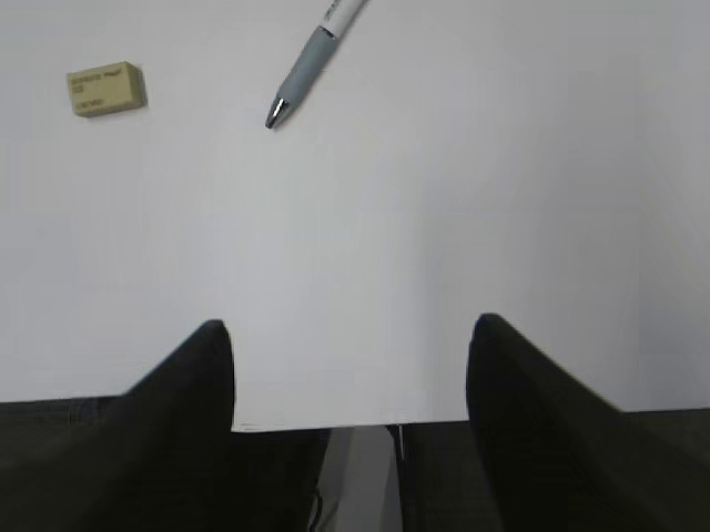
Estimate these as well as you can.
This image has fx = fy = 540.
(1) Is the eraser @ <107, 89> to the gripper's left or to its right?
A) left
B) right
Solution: A
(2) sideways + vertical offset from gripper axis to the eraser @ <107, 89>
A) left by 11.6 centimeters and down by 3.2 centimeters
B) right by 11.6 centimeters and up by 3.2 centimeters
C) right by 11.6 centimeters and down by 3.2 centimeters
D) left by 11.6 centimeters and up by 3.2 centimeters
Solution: D
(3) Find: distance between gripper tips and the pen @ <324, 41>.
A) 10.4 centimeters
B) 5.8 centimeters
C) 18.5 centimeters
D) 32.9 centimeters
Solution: C
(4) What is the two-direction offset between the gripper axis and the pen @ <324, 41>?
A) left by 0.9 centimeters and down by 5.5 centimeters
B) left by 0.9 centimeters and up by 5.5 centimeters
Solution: B
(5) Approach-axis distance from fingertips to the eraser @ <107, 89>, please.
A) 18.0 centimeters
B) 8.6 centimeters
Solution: A
